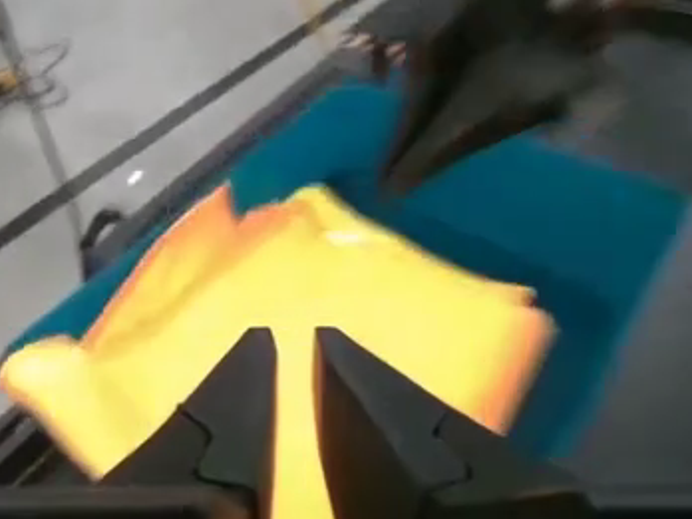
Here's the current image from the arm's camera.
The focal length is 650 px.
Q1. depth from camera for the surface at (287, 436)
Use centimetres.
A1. 26.1 cm

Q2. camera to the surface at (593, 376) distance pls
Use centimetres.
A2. 32.1 cm

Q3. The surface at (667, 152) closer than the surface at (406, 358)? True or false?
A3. False

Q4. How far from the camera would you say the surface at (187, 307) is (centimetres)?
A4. 28.8 cm

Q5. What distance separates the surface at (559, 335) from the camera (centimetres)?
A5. 33.8 cm

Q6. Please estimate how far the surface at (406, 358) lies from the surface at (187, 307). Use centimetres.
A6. 10.0 cm

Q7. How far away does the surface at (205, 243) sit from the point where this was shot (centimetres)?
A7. 31.0 cm

